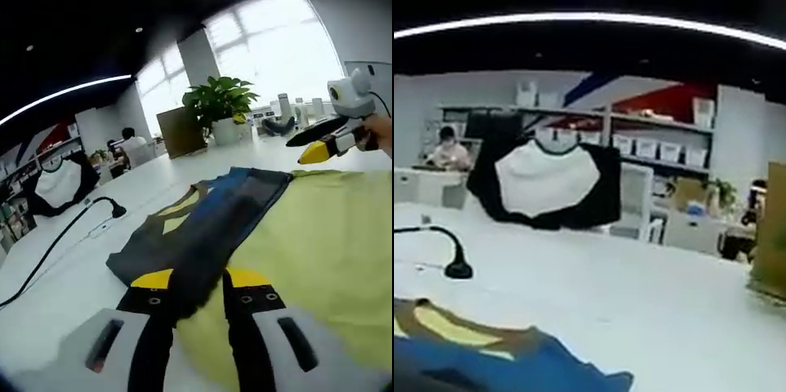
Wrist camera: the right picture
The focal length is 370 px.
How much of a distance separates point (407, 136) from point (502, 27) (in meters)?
2.54

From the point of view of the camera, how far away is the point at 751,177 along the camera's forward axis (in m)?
4.74

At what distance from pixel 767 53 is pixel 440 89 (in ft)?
16.09

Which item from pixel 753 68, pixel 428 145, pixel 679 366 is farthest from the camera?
pixel 428 145

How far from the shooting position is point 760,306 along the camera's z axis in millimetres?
565

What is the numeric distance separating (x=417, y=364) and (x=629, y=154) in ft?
16.14

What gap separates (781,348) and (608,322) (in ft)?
0.75

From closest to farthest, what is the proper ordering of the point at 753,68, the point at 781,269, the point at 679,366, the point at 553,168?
the point at 679,366 < the point at 781,269 < the point at 553,168 < the point at 753,68

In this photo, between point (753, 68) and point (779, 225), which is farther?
point (753, 68)

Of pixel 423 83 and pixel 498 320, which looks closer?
pixel 498 320

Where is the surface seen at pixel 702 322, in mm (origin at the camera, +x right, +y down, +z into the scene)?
(149, 151, 443)

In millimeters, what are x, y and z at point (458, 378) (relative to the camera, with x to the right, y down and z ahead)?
(-85, 121, 215)

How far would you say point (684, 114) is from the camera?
16.697 feet

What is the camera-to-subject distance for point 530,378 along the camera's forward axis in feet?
0.77

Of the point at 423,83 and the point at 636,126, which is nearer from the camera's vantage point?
the point at 636,126

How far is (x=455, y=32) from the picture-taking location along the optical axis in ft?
15.63

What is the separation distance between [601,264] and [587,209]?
0.41 m

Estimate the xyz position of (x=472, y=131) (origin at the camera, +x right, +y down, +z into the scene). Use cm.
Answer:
(-125.6, -74.5, 395.9)

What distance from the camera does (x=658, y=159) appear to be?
4.96 m

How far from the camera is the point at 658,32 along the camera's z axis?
436.0cm

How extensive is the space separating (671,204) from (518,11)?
2.59 metres

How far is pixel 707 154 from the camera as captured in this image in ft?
16.01

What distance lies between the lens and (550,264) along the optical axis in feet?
1.98
